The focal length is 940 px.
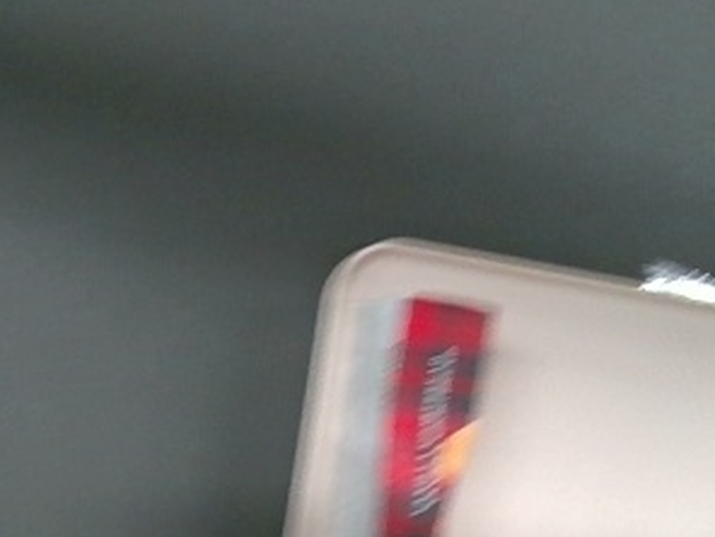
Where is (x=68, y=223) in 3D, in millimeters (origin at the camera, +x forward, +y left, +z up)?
(467, 147, 23)

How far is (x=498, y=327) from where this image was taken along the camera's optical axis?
516 millimetres

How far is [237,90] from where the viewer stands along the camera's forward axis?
492 mm

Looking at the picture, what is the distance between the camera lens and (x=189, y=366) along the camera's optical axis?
0.477 metres

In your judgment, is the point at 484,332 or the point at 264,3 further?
the point at 264,3

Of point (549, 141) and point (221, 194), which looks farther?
point (549, 141)

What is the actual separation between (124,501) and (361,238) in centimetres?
18.5

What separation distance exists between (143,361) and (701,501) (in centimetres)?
31.8

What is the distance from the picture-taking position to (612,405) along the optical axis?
529 mm

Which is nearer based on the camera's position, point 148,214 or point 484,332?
point 484,332

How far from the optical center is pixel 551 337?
0.524m

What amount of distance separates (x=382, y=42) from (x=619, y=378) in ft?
0.730

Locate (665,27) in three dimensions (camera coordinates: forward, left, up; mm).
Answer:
(550, -166, 130)

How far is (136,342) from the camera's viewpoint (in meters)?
0.471

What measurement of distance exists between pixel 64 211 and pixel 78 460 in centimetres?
12.7

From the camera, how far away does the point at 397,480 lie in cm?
39.2

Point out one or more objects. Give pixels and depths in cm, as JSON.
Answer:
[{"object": "box", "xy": [414, 528], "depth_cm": 39.1}]

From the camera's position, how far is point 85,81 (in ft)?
1.553
